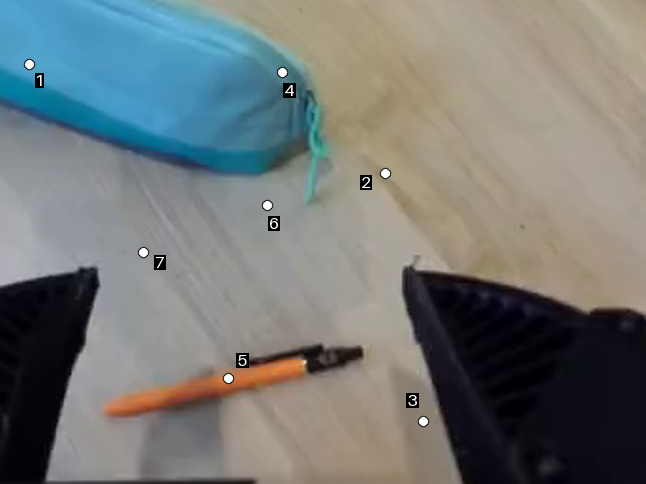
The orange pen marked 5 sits 37.6 cm from the camera.
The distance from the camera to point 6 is 41.1 cm.
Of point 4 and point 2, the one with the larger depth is point 2.
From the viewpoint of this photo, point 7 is 39.8 cm away.
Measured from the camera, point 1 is 37.7 cm away.
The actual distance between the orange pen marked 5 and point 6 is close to 10.5 cm.
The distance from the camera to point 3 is 38.8 cm.
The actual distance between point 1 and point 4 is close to 15.0 cm.
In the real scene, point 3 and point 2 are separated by 14.5 cm, point to point.
